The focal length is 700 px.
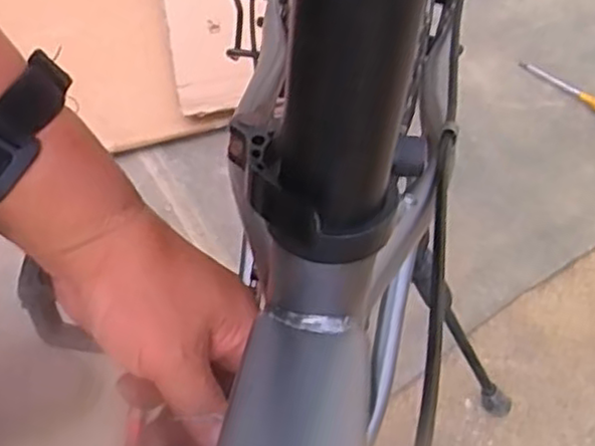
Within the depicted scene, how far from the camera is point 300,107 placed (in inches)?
6.06

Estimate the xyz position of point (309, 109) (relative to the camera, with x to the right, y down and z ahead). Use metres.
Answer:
(0.003, -0.025, 0.153)

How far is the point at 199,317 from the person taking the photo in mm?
318

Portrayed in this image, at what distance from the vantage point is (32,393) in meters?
0.768

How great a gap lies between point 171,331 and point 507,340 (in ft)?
1.821

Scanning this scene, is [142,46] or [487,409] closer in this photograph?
[487,409]

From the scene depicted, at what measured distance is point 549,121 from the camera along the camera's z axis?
0.911 m

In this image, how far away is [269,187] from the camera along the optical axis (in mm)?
173

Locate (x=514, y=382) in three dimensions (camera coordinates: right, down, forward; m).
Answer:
(0.236, 0.174, 0.755)

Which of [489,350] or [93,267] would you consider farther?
[489,350]

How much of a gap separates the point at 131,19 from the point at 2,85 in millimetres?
789

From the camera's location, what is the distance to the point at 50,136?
0.985 feet

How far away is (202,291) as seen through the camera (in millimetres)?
322

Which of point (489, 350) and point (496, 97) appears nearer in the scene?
point (489, 350)

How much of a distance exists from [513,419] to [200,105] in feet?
1.770

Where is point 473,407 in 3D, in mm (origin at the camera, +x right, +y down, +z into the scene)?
(190, 199, 746)

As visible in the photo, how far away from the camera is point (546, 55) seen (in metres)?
0.956

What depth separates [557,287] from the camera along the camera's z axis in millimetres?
802

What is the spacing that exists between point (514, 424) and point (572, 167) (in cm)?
33.9

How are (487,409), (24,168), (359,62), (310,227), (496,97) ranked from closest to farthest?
(359,62), (310,227), (24,168), (487,409), (496,97)

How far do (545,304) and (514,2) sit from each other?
48.4 centimetres

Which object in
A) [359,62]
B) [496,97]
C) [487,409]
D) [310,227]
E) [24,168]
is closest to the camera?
[359,62]

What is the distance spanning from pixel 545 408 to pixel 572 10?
1.927 feet
